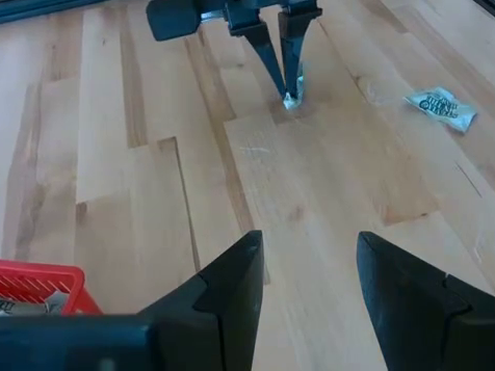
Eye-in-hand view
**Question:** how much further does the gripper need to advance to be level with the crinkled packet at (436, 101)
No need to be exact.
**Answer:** ~20 cm

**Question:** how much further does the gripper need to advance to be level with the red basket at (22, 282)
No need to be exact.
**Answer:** ~6 cm

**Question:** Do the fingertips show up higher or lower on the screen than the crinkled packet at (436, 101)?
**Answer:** lower

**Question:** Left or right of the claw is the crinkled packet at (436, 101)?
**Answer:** right

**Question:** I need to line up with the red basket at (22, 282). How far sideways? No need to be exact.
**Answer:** 16 cm to the left

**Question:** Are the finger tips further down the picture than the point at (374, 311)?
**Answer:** no

